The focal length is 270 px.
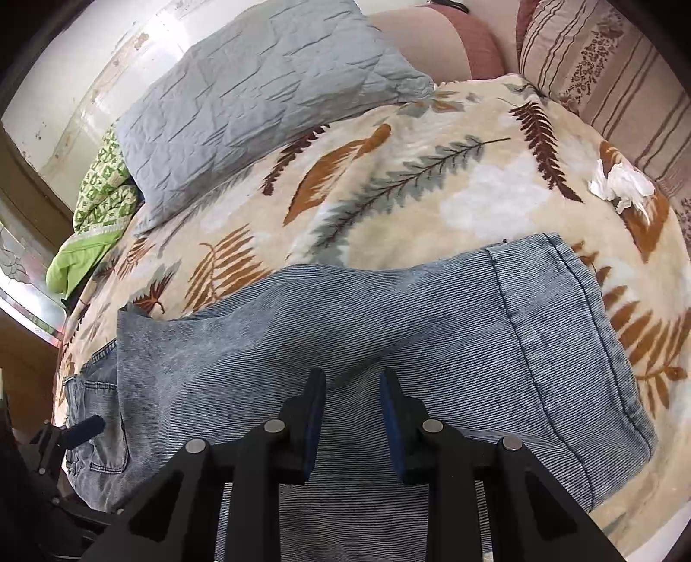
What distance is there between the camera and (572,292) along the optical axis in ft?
0.377

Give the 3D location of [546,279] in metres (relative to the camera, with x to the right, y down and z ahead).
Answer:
(0.120, -0.016, 0.130)

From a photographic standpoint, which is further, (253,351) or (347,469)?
(253,351)

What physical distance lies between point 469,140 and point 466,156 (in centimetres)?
3.6

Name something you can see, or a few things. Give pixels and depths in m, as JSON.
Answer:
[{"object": "bed", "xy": [432, 182], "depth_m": 0.229}]

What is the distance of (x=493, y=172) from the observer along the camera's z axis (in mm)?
208

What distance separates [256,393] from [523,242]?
19.1 centimetres

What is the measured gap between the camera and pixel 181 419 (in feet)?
0.490

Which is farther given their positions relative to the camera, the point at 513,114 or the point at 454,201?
the point at 513,114

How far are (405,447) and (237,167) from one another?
473 mm

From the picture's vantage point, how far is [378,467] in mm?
114

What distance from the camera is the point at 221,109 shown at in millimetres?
323

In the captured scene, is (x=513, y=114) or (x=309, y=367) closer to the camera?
(x=309, y=367)

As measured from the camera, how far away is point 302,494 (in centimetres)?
10.9

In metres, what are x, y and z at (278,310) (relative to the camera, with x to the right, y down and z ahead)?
(-0.042, 0.003, 0.150)

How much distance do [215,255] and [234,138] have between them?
8.65 inches

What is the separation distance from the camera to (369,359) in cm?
14.2

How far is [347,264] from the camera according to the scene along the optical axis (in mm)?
179
